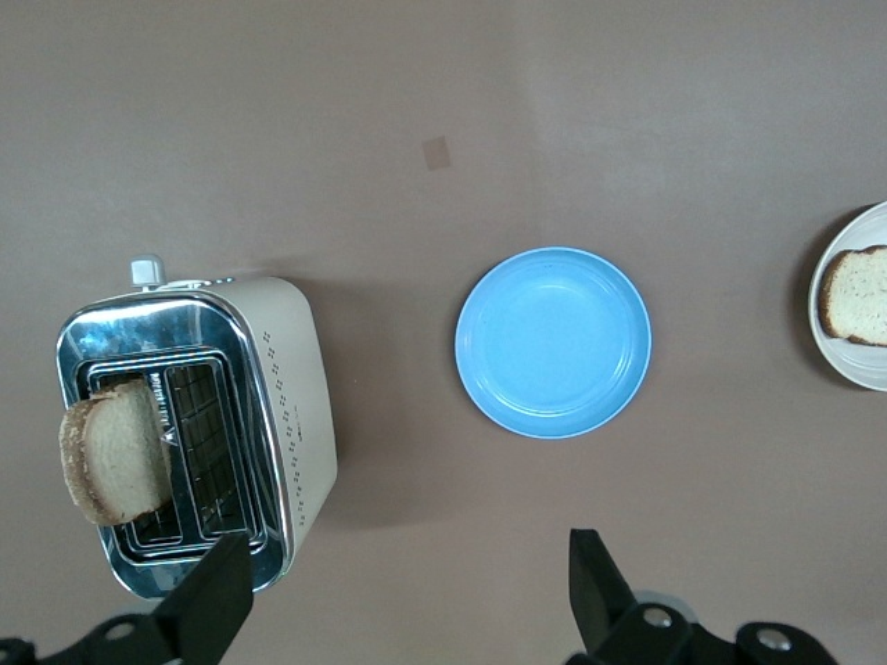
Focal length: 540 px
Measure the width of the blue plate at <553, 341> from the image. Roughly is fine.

About 20 centimeters.

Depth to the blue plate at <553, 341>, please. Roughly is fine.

About 56 centimeters from the camera.

